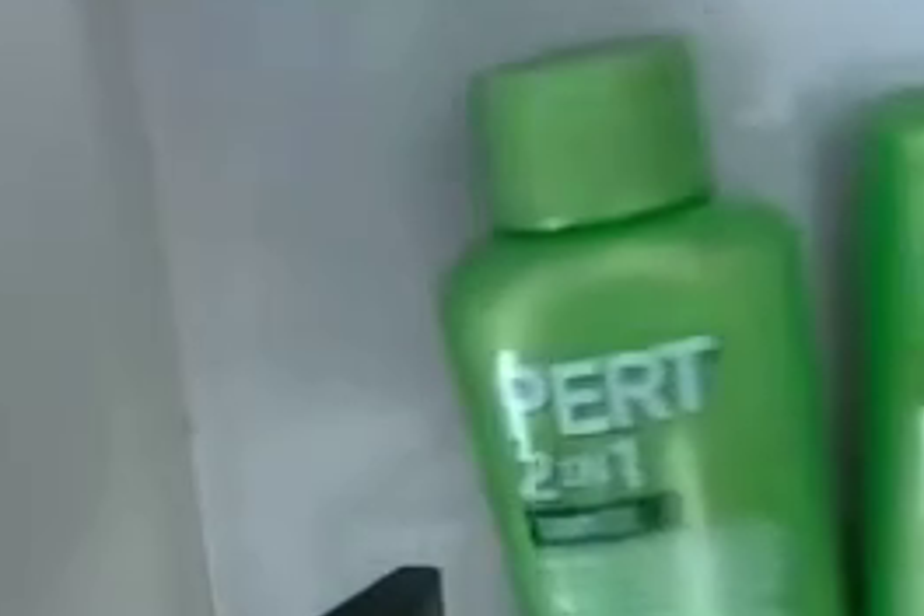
Question: Would the green bottle seen at (628, 313) have a bigger row number than the green cap seen at (586, 117) in an image array where row 0 is the top?
A: yes
B: no
Answer: A: yes

Question: Hit the green bottle seen at (628, 313) from its right side, as seen in the image: would it move toward the picture's middle?
A: yes
B: no
Answer: A: yes

Question: Comparing the green cap seen at (586, 117) with the green bottle seen at (628, 313), is it an error to call the green cap seen at (586, 117) the larger one?
A: yes
B: no
Answer: A: yes

Question: If the green cap seen at (586, 117) and the green bottle seen at (628, 313) were moved into a crowded drawer, which would need the larger clear patch, the green bottle seen at (628, 313) or the green cap seen at (586, 117)?
A: the green bottle
B: the green cap
Answer: A: the green bottle

